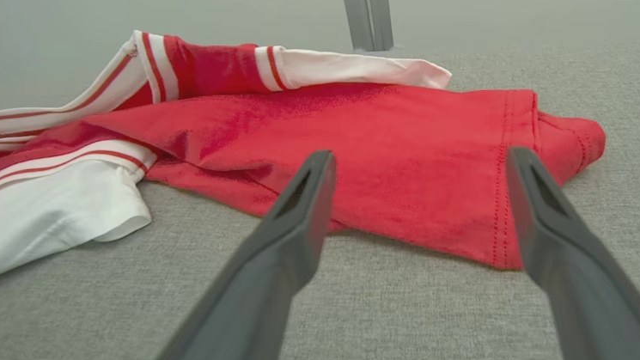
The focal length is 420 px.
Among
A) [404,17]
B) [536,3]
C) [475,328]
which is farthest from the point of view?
[404,17]

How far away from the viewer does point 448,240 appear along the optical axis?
208 millimetres

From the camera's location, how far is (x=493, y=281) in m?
0.200

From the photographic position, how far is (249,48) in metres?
0.261

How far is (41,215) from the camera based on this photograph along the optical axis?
0.906 ft

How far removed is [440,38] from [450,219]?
0.568 meters

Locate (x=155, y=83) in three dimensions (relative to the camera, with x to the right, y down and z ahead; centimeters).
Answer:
(-10.4, -6.2, 29.0)

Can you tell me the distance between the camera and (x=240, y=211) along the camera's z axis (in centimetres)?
27.3

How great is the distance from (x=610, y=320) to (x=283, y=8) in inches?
29.74

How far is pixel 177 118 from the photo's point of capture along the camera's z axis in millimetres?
289

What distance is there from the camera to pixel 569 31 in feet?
2.024

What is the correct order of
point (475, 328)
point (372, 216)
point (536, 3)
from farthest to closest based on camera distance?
point (536, 3) → point (372, 216) → point (475, 328)

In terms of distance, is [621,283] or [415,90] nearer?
[621,283]

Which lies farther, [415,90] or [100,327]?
[415,90]

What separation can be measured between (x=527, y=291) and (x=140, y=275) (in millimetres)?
201

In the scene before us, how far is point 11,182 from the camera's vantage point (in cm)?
32.2

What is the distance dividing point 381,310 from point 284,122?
135 millimetres

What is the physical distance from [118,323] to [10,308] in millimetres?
69

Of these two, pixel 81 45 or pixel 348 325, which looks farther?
pixel 81 45

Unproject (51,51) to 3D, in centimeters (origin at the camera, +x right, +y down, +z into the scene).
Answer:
(-53.8, -26.2, 93.6)

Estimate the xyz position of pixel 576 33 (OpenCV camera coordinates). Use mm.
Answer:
(419, -240, 616)

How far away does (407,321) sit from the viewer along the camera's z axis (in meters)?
0.198

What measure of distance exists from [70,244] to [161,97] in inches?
3.99
